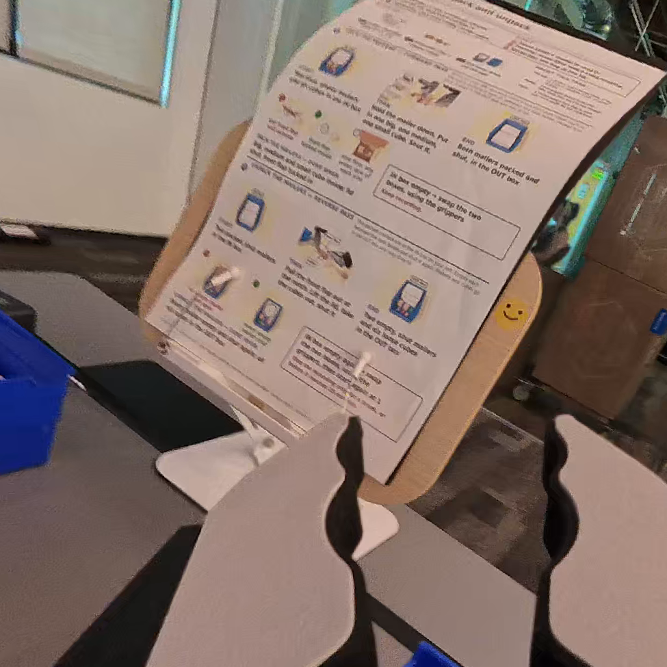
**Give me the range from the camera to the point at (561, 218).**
About 410.4 cm.

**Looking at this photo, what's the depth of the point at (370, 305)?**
Somewhere near 46.6 cm.

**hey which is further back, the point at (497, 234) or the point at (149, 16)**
Probably the point at (149, 16).

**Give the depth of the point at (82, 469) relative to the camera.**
It's roughly 57.3 cm from the lens.

